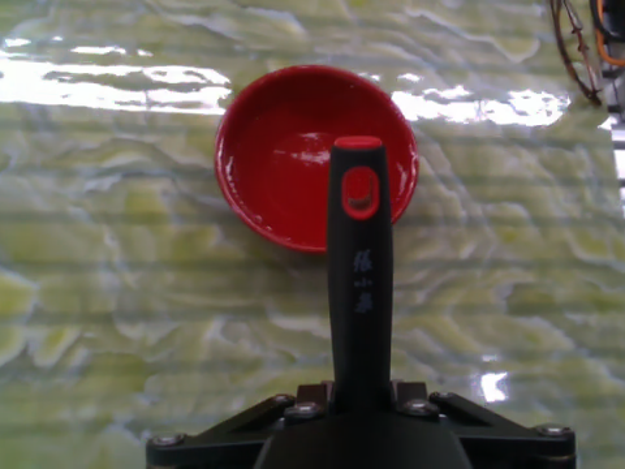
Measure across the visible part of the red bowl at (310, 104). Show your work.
Real span ≈ 16.1 cm
Edges: (223, 193), (402, 117)
Span in pixels = sqrt((402 - 223)^2 + (193 - 117)^2) = 194 px
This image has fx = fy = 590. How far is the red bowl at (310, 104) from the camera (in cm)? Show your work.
Distance from the camera = focal length * real span / span in pixels = 590 * 16.1 / 194 = 49.0 cm
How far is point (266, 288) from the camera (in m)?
0.482
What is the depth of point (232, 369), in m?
0.460
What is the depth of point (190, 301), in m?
0.469
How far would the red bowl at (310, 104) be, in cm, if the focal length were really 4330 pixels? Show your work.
Distance from the camera = focal length * real span / span in pixels = 4330 * 16.1 / 194 = 359.3 cm
